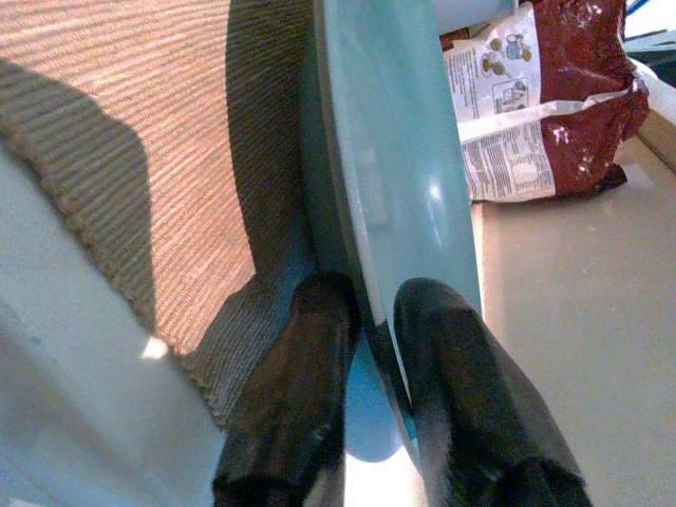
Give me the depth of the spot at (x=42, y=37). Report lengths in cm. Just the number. 6.2
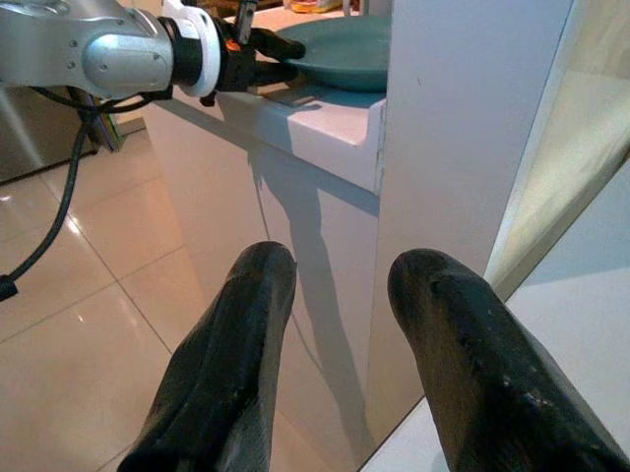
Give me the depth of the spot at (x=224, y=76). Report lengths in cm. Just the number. 31.8
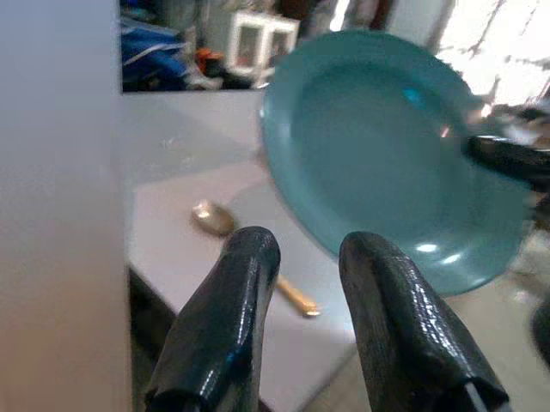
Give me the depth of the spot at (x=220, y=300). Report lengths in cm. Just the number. 6.5
